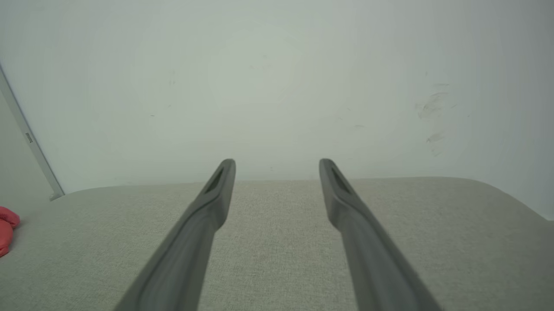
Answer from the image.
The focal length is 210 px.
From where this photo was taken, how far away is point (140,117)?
69.5 cm
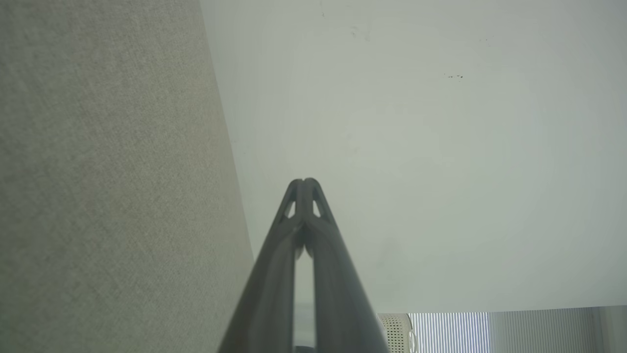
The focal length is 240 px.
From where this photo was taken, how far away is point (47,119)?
11.8 cm
